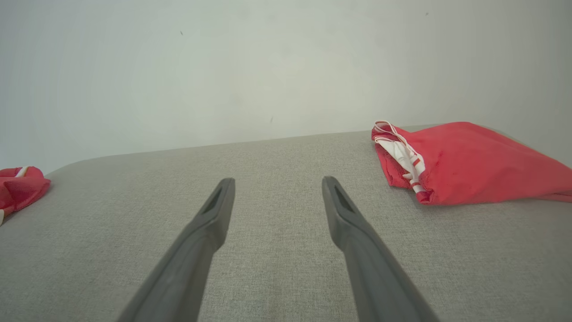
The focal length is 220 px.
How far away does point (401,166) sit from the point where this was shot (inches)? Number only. 10.6
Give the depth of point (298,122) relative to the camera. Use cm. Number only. 61.0
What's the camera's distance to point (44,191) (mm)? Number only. 390
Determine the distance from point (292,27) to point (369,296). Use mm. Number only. 580
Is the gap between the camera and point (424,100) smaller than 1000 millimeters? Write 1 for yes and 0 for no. 1
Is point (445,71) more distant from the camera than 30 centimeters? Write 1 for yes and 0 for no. 1
